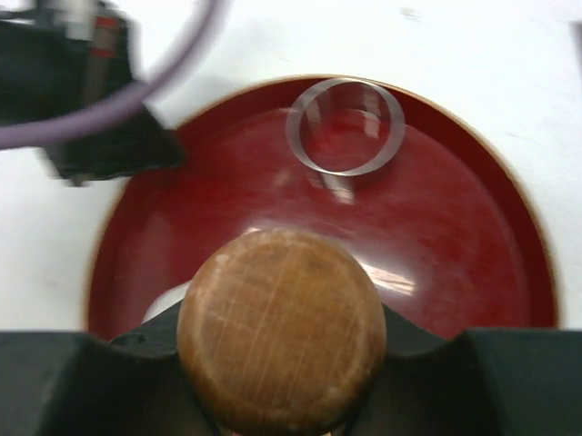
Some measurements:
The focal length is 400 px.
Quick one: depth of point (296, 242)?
0.077m

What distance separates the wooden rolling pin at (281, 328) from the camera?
0.070m

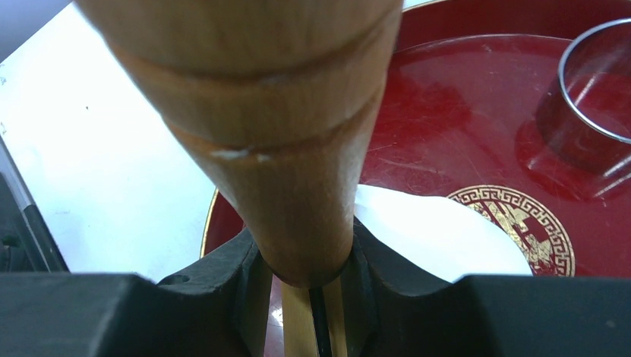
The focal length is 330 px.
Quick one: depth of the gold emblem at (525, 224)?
0.172m

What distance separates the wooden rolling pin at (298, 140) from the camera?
0.051m

